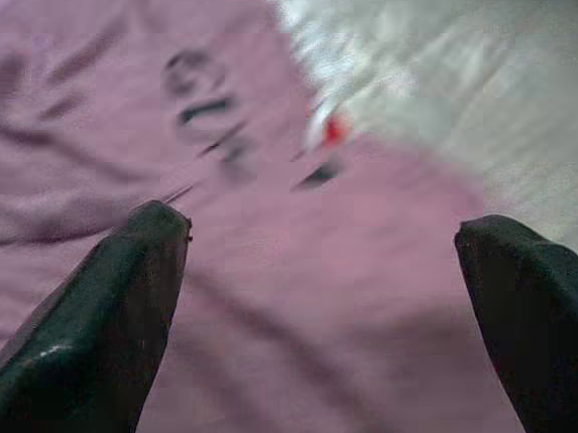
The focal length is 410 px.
- the spot at column 477, row 163 distance from lens: 36 centimetres
- d_depth(the spot at column 50, row 149, the spot at column 141, row 284): 16 centimetres
- closer to camera (the spot at column 141, row 295 vs the spot at column 366, row 25): The spot at column 141, row 295
- depth reading for the spot at column 50, row 70: 26 centimetres
- camera depth of the spot at column 393, row 17: 56 centimetres
- dist the spot at column 366, row 25 to the spot at column 50, row 149: 45 centimetres
- the spot at column 50, row 70 ↔ the spot at column 393, row 17 distance: 46 centimetres
